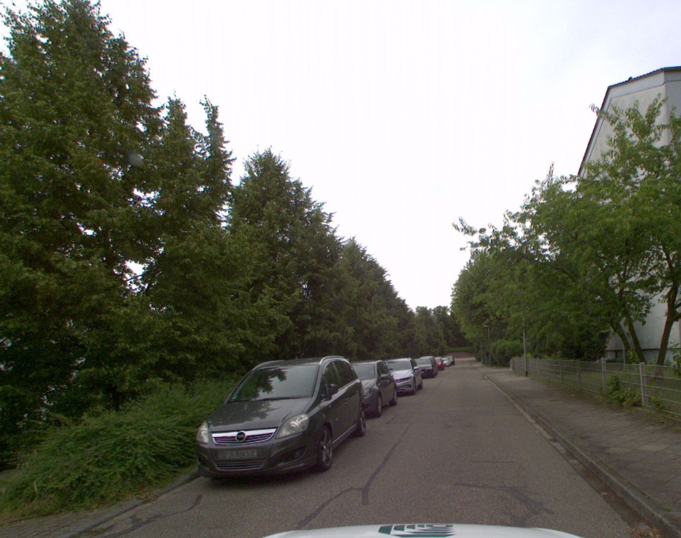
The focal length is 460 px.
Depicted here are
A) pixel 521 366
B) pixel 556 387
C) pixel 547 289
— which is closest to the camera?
pixel 547 289

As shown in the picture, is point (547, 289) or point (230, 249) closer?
point (230, 249)

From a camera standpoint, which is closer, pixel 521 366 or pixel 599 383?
pixel 599 383

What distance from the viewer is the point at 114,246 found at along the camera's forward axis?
11608mm

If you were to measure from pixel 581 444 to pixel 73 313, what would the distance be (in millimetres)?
9013

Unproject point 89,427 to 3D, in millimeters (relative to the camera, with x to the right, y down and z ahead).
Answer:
(-3383, 2178, 6574)

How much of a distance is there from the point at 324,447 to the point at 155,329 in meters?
4.39

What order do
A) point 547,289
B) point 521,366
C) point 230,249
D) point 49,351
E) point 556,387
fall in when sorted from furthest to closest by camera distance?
point 521,366 > point 556,387 > point 547,289 > point 49,351 > point 230,249

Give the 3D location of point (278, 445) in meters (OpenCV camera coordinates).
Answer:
(-0.75, 2.17, 5.57)

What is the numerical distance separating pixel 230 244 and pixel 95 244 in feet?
8.26

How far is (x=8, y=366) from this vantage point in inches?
390

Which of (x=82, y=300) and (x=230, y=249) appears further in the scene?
(x=230, y=249)

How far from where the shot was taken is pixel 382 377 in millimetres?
12305

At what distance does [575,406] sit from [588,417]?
178 centimetres

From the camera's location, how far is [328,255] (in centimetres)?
1991

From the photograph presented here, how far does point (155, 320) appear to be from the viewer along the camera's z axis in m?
9.02

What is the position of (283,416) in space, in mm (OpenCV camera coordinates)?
(-709, 1862, 5774)

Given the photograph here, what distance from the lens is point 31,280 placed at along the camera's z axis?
339 inches

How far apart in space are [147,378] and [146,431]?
2.05m

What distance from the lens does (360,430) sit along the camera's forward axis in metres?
8.53

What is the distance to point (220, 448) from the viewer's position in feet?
18.7

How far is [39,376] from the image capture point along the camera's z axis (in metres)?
9.26

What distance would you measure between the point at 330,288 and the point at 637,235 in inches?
491
